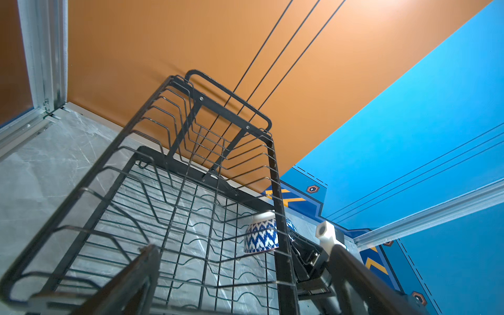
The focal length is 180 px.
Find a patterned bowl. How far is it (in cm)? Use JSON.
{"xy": [261, 241], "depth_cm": 31.7}
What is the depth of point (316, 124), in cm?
45.8
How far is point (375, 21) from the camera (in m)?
0.318
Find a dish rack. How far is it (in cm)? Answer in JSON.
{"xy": [140, 240], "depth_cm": 33.9}
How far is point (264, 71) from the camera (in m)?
0.376
